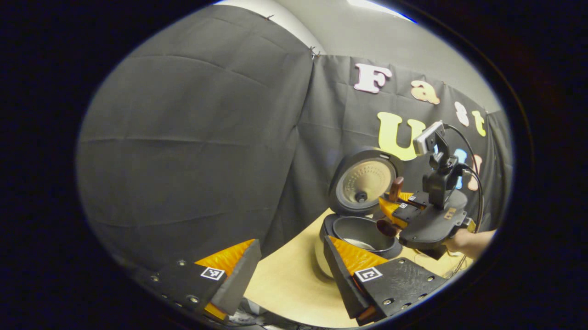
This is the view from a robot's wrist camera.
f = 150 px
Need depth of the rice cooker at (363, 233) from the camera. Reply in plain English. Answer: Looks like 40.5 cm.
Please determine how far apart the rice cooker at (363, 233) and the spot at pixel (283, 177) are. Reply in plain English. Answer: My estimate is 66.7 cm.
How far is the spot at pixel (308, 177) away from the spot at pixel (234, 101)? Reply in plain English. Answer: They're about 70.3 cm apart.
